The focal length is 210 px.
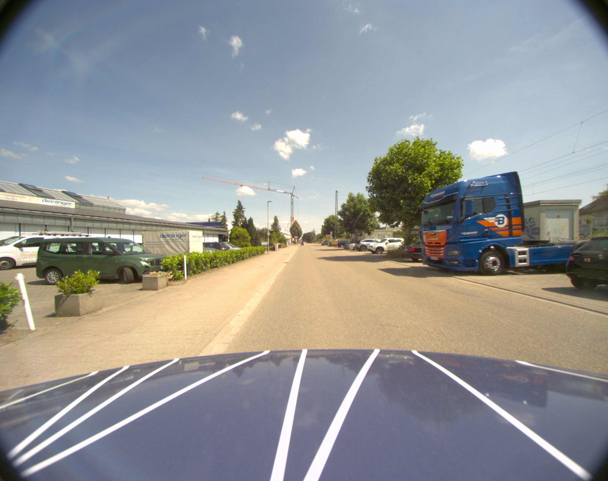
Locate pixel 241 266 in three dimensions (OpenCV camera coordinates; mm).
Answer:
(-4212, 1540, 14089)

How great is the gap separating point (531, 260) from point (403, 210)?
24.3 ft

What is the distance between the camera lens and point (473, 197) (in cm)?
794

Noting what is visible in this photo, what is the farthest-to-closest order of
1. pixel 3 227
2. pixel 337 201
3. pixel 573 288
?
1. pixel 337 201
2. pixel 3 227
3. pixel 573 288

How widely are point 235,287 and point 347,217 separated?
25769 millimetres

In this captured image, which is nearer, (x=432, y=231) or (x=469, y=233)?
(x=469, y=233)

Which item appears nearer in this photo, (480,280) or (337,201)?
(480,280)

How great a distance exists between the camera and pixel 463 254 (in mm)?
7892

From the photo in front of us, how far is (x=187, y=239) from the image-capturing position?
11.2 m

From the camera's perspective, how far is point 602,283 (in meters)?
4.98

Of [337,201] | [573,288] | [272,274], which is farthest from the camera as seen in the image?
[337,201]

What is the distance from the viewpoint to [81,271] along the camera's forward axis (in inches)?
307

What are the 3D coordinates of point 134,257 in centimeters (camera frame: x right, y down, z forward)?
(-676, 59, 843)

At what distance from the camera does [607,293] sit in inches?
226

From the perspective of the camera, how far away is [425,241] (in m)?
9.62

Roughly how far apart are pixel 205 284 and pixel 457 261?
31.5ft

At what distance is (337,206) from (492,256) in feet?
145

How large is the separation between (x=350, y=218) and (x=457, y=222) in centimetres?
2360

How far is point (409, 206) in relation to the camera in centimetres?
1439

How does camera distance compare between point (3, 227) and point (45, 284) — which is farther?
point (3, 227)

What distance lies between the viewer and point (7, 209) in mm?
13316

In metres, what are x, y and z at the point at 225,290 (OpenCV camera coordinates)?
(-2.71, 1.60, 7.27)

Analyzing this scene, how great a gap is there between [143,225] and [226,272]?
14.9 m
